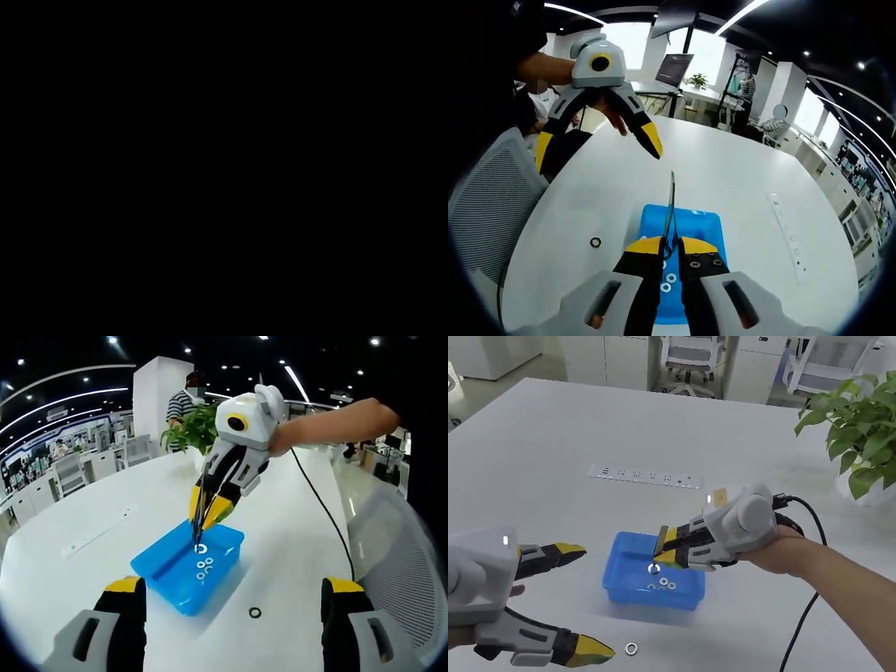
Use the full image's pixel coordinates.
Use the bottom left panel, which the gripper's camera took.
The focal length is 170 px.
between the plant at (194,428) and the spot at pixel (225,515) which is further from camera
Answer in a sentence.
The plant at (194,428) sits farther back.

Where along the depth axis is the container at (163,567), counting from the camera? Tell me briefly.
Looks like 27.1 cm.

Does the spot at pixel (316,476) appear closer to the camera than the spot at pixel (266,449) in this picture? Yes or no?
no

I'm wondering how far the container at (163,567) is from the plant at (194,428). Answer in a sentence.
That's roughly 56.8 cm.

Of the spot at pixel (187,468) and the spot at pixel (343,563), which lies nearer to the camera? Answer in a sentence.
The spot at pixel (343,563) is closer to the camera.

